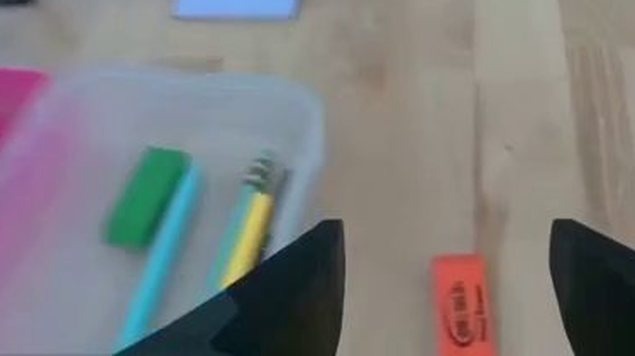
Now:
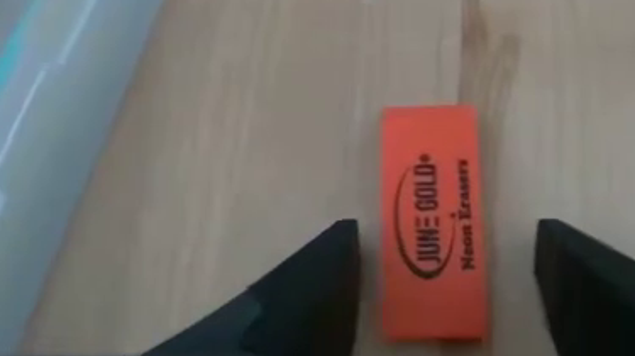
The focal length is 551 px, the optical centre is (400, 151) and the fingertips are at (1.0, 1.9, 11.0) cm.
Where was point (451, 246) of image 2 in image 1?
[475, 329]
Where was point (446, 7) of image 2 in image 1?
[463, 199]
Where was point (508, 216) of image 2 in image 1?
[505, 312]
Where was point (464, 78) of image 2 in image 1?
[476, 239]
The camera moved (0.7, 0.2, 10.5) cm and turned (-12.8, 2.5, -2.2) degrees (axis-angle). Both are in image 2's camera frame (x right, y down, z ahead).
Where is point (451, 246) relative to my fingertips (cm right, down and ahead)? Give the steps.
In image 1: (475, 329)
Lens distortion: too large to triangulate
Depth ~ 10.3 cm
Right of the camera = (x - centre x) * depth / focal length = (451 - 400) * 10.3 / 551 = 1.0 cm
Down from the camera = (y - centre y) * depth / focal length = (246 - 151) * 10.3 / 551 = 1.8 cm
Offset = (right, down, depth) - fingertips = (1.0, 1.8, 10.3) - (1.0, 1.9, 11.0) = (0.0, -0.1, -0.7) cm
Between the fingers? yes
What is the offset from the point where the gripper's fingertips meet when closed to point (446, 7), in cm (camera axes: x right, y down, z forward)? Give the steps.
In image 1: (463, 199)
Lens distortion: small
Corrected for the turn = (463, 199) rotated by (12.8, -2.5, 2.2) degrees = (439, 77)
Parallax in y = 77 - 7 = 70 px
Pixels from centre = 77 - 151 = -74 px
Depth = (focal length * move down - pixels from centre * move ahead) / parallax = (551 * 0.2 - (-74) * 10.5) / 70 = (110.2 - (-777)) / 70 = 887.2 / 70 = 12.7 cm
Right of the camera = (x - centre x) * depth / focal length = (446 - 400) * 12.7 / 551 = 1.1 cm
Down from the camera = (y - centre y) * depth / focal length = (7 - 151) * 12.7 / 551 = -3.3 cm
Offset = (right, down, depth) - fingertips = (1.1, -3.3, 12.7) - (1.0, 1.9, 11.0) = (0.1, -5.2, 1.7) cm
Between the fingers? no
